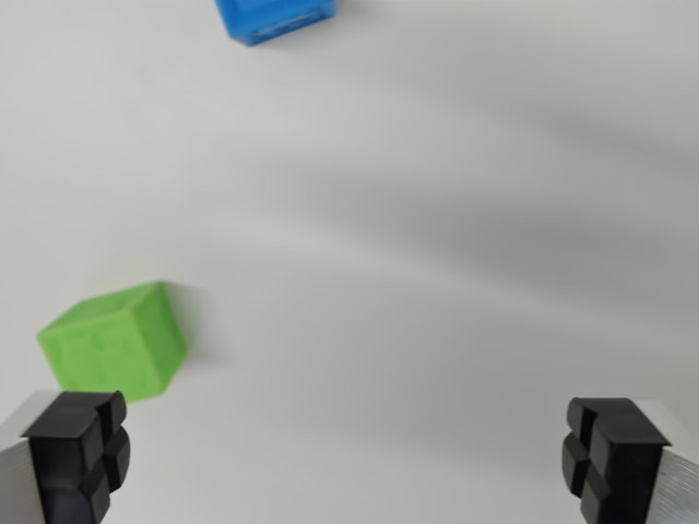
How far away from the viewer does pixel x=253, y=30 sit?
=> 269 mm.
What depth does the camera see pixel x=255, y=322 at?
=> 354 mm.
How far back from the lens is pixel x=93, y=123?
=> 324 mm.
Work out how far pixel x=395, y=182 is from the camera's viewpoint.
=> 333 mm.
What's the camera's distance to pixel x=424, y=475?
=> 384 mm.
